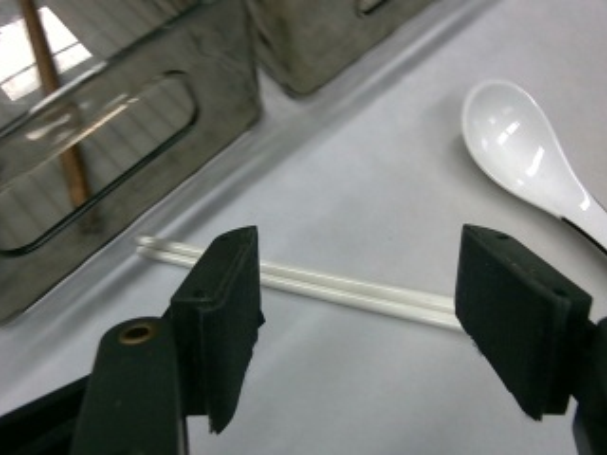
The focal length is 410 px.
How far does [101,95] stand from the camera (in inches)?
4.86

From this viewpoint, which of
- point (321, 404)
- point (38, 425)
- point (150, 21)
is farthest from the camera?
point (150, 21)

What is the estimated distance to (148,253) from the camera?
0.594ft

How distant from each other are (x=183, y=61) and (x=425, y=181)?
115 mm

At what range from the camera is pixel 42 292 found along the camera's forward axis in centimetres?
17.0

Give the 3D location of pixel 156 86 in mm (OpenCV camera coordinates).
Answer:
(-48, -46, 137)

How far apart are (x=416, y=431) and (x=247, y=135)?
0.485 feet

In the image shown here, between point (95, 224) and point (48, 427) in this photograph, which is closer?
point (48, 427)

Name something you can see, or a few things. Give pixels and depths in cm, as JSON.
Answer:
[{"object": "white chopsticks", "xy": [351, 289], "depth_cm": 17.4}]

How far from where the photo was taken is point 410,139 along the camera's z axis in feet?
0.648

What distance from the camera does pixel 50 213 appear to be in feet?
0.611

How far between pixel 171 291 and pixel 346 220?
0.081 m

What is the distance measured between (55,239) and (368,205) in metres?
0.125

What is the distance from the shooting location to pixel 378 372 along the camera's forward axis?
0.163 metres

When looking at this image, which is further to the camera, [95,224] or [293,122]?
[293,122]

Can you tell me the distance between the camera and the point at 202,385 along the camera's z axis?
0.240 feet

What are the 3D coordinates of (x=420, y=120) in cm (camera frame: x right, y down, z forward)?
(5.8, -5.3, 20.1)

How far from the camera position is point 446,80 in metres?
0.209
